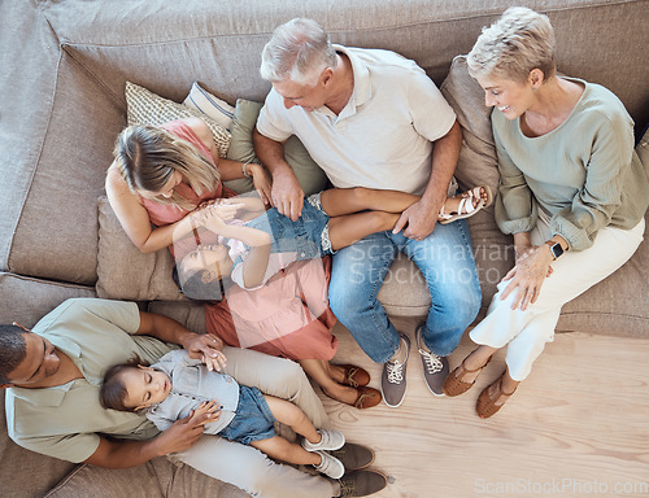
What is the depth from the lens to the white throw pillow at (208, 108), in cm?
187.9
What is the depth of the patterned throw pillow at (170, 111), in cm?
186.9
